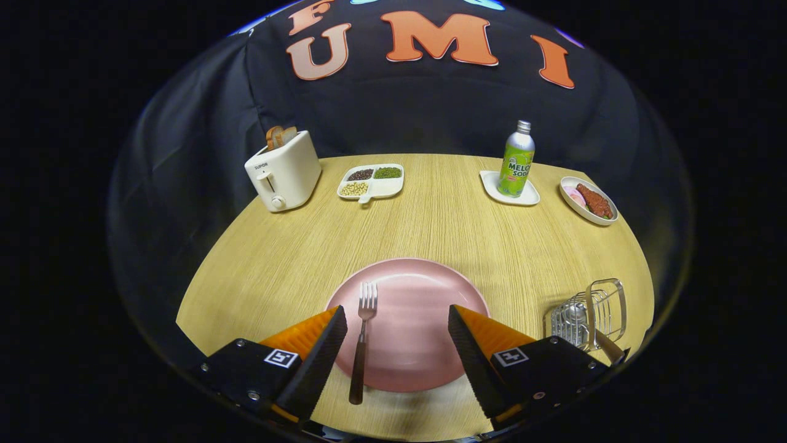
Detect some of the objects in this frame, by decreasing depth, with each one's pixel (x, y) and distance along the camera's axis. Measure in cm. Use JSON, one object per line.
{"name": "white divided dish", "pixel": [378, 188], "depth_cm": 43.2}
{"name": "white divided dish", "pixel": [529, 196], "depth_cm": 38.7}
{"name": "white toaster", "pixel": [284, 177], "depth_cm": 35.9}
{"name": "bread slice", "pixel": [281, 139], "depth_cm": 35.1}
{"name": "green soda bottle", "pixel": [519, 152], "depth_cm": 30.4}
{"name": "fork", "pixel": [367, 304], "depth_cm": 24.1}
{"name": "pink plate", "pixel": [411, 348], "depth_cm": 19.5}

